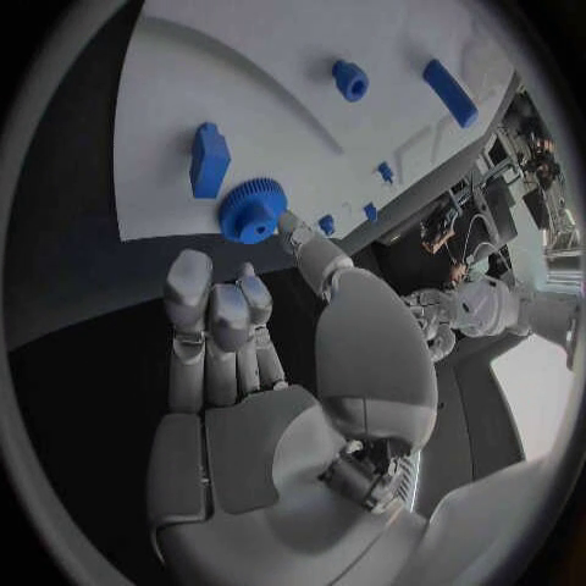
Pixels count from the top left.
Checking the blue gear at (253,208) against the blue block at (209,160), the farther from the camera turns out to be the blue gear.
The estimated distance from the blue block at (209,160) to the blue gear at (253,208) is 6.0 cm.
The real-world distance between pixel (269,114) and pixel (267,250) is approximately 18.8 cm.
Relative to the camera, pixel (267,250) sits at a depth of 25.4 cm.
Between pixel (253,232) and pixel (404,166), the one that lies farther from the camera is pixel (404,166).
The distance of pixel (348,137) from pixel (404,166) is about 12.0 cm.
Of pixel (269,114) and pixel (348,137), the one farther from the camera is pixel (348,137).
